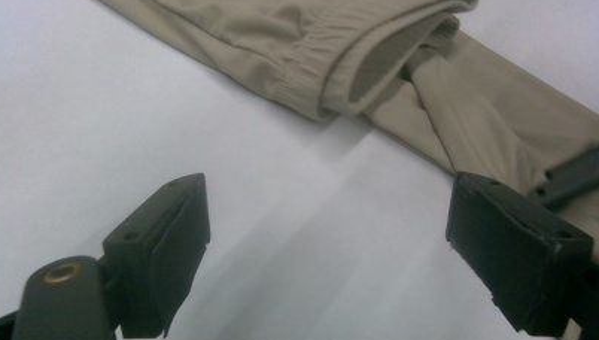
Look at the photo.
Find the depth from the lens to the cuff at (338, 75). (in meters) Roughly 0.149 m.
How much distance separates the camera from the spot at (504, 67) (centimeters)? Roughly 19.8 cm.
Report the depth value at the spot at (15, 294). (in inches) Roughly 4.0 in.
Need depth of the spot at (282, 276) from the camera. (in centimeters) Roughly 11.9 cm.
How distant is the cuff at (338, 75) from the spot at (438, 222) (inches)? Roughly 3.1 in.
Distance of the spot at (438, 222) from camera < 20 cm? Yes.
